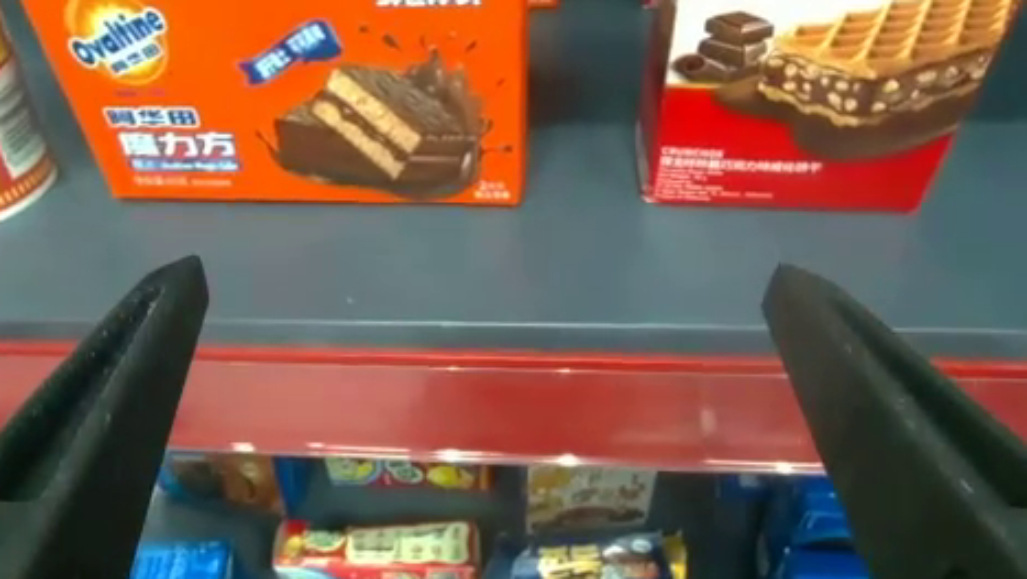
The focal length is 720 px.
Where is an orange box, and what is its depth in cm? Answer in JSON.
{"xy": [284, 64], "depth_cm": 24.7}
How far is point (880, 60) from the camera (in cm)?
21.8
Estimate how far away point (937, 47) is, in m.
0.213
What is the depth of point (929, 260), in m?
0.242
